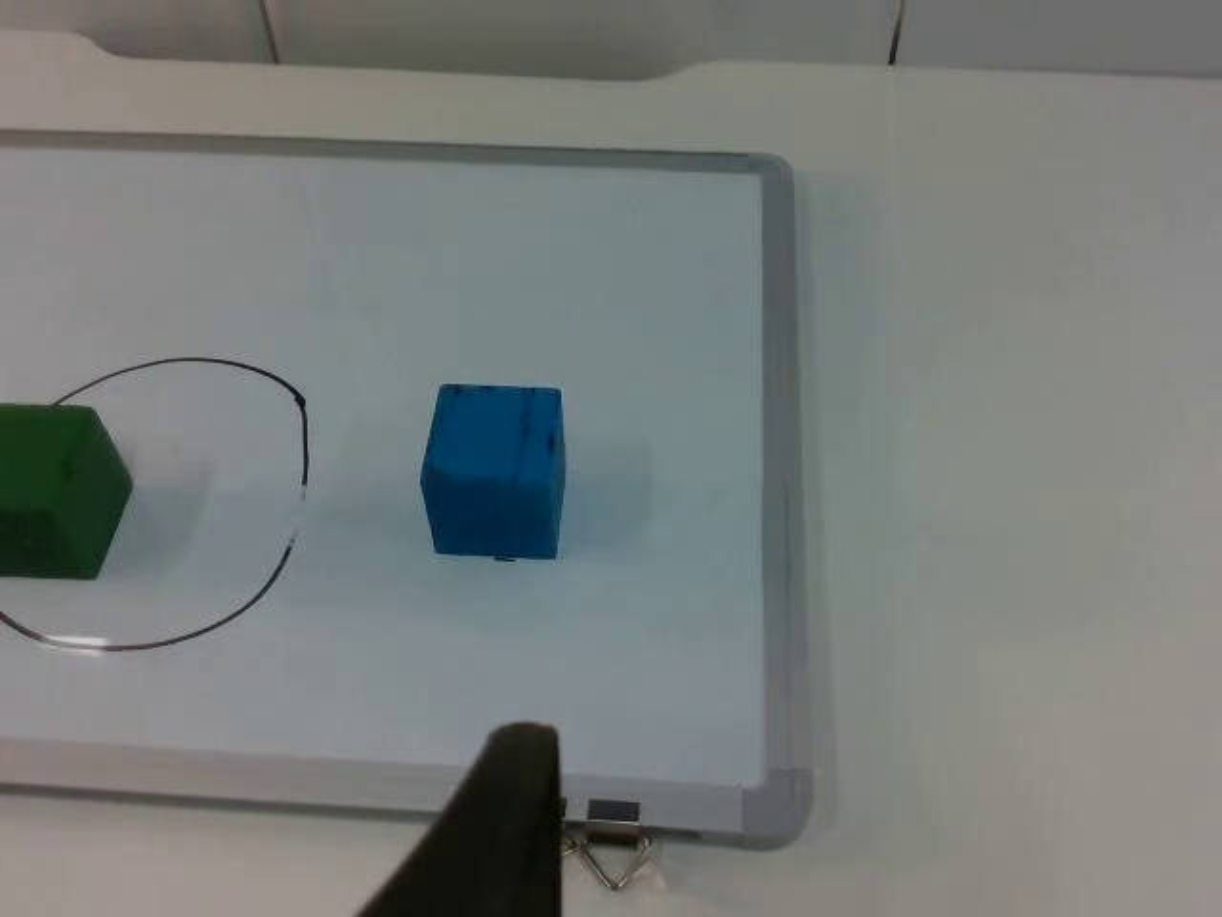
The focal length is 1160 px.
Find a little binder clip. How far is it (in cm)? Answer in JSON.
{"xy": [615, 854], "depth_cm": 40.1}
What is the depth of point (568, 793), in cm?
40.8
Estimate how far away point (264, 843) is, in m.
0.41
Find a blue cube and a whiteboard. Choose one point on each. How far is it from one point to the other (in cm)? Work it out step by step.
Blue cube: at (495, 470), depth ≈ 43.6 cm
Whiteboard: at (772, 478), depth ≈ 50.2 cm
Difference across the image ≈ 11.3 cm
Depth difference = 50.2 - 43.6 = 6.6 cm
Straight-line distance = √(difference across the image² + depth difference²) = √(11.3² + 6.6²) = 13.1 cm
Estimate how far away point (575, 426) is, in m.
0.52
